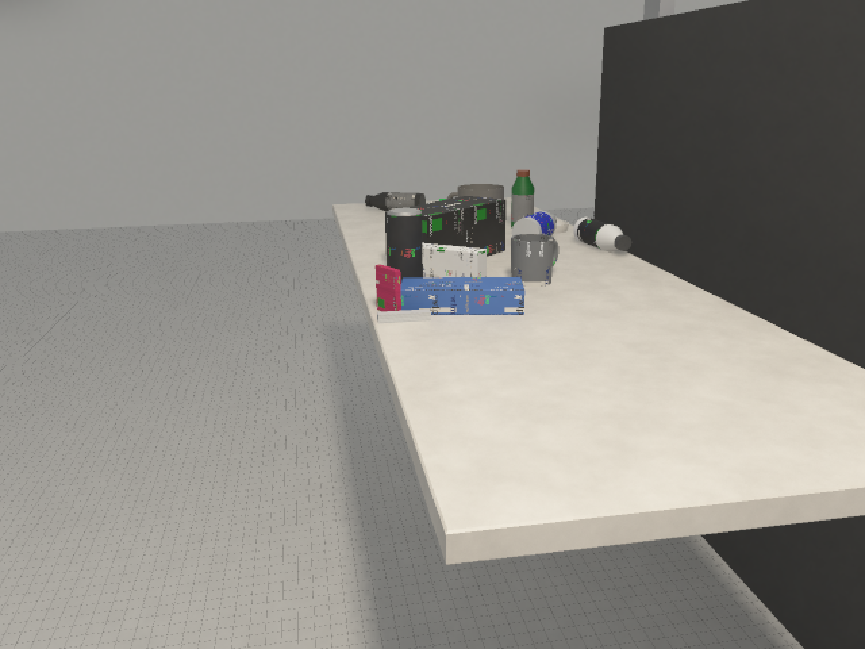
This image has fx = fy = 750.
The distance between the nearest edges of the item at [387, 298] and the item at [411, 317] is 0.3 inches.
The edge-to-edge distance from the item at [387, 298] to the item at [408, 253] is 2.2 inches.
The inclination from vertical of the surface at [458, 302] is 0 degrees.
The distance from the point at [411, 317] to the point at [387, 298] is 2.1 inches.
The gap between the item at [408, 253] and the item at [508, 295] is 0.3 inches.
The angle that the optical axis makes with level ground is 18 degrees.
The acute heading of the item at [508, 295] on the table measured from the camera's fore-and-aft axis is 88 degrees.
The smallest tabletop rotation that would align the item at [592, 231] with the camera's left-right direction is 72 degrees.
